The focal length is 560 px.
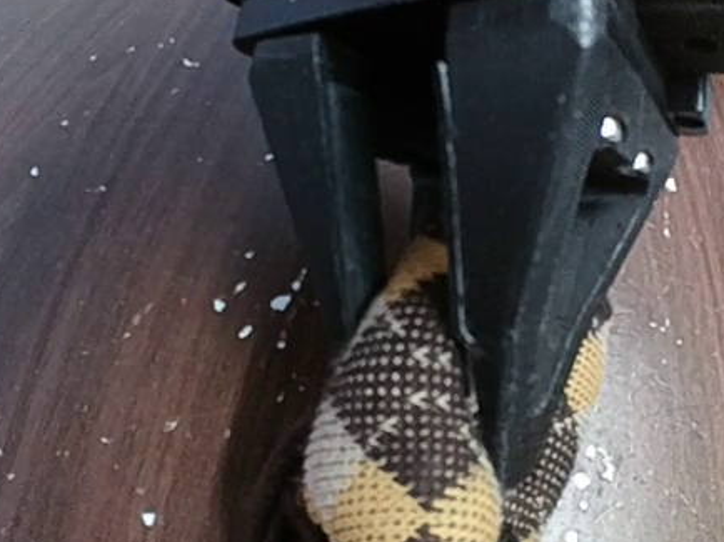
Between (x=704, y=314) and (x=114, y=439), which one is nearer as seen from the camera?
(x=114, y=439)

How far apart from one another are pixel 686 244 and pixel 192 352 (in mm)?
157

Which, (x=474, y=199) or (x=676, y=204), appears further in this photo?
(x=676, y=204)

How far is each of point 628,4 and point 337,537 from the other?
0.087 meters

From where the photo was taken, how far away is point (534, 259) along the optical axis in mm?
72

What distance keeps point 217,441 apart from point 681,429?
0.393ft

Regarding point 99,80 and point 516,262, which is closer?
point 516,262

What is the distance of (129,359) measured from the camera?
12.8 cm

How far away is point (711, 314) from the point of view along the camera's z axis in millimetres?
153

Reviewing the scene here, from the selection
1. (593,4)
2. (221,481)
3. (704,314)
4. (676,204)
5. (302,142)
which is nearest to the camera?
(593,4)

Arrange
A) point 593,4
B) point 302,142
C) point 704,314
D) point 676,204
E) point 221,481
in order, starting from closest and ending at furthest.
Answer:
point 593,4
point 302,142
point 221,481
point 704,314
point 676,204

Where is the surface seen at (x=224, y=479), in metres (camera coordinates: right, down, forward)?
(-0.031, 0.046, 0.116)

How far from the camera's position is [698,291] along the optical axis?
15.8 centimetres

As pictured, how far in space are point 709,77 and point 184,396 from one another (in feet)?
0.435

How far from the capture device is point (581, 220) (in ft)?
0.332

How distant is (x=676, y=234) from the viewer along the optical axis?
169mm

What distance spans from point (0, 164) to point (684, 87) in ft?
0.620

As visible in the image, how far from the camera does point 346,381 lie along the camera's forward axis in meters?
0.083

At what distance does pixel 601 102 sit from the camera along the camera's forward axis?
2.65 inches

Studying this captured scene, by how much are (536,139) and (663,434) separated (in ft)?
0.346

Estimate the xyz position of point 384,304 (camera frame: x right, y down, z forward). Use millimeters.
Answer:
(3, 5, 87)

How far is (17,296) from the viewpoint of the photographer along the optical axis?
0.132 m

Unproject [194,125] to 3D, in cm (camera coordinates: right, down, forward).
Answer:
(-5.4, -4.5, 16.9)
